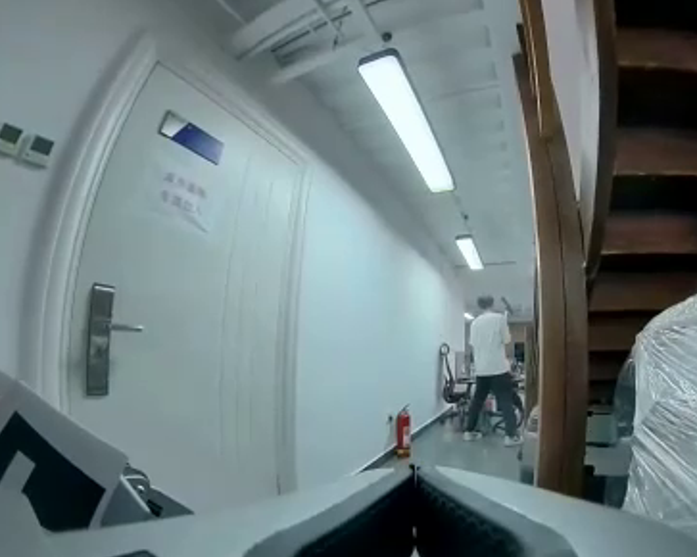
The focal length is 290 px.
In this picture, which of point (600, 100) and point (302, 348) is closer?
point (600, 100)

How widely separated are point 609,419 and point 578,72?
144.0cm

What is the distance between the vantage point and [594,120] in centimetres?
60.0

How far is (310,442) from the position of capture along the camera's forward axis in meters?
1.691

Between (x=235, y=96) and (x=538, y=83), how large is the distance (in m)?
1.481

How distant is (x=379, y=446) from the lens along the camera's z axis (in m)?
2.352

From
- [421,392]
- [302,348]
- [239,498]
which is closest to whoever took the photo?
[239,498]

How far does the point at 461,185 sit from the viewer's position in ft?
9.377

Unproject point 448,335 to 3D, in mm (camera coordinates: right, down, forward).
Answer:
(1519, 860, 4192)

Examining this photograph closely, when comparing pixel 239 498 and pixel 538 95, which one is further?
pixel 239 498

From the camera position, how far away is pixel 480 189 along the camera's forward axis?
2.865 meters

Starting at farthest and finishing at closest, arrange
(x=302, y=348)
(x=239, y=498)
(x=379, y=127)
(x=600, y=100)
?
(x=379, y=127), (x=302, y=348), (x=239, y=498), (x=600, y=100)

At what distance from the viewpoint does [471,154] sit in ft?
7.934

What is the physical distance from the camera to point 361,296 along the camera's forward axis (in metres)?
2.366

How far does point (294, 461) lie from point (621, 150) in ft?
6.887

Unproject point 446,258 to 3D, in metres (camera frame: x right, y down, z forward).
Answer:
(1.543, -0.348, 4.454)

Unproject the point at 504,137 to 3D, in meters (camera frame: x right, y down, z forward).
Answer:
(1.242, -1.236, 2.127)

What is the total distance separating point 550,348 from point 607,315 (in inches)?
18.34

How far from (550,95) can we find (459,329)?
3.817 m

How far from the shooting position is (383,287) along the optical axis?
8.791 ft

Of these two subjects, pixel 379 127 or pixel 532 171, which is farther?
pixel 379 127

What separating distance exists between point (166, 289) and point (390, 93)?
149.5 cm

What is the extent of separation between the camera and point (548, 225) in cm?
95.9
